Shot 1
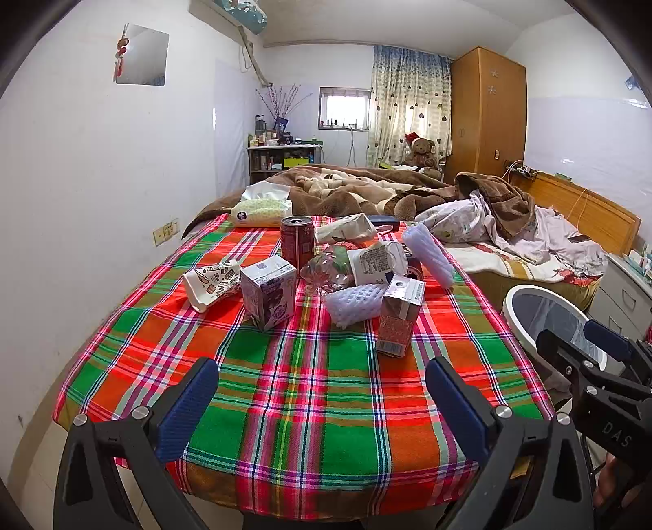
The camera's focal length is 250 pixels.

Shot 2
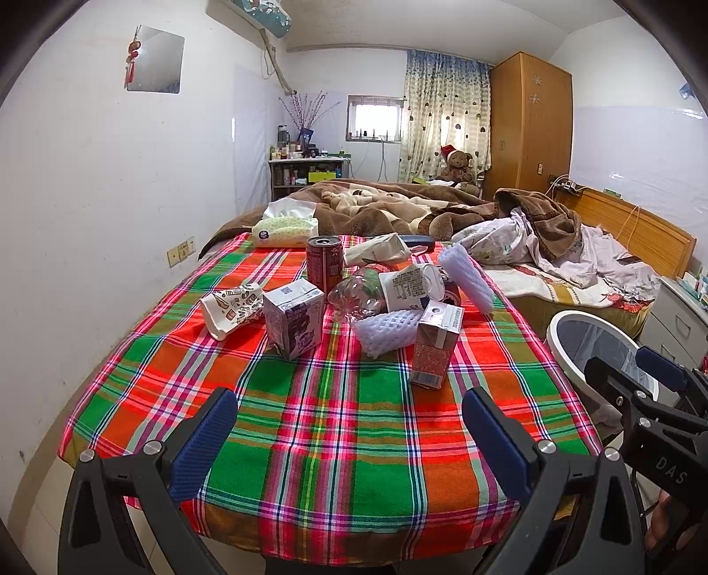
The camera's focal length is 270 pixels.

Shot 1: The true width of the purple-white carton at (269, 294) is 6.4cm.
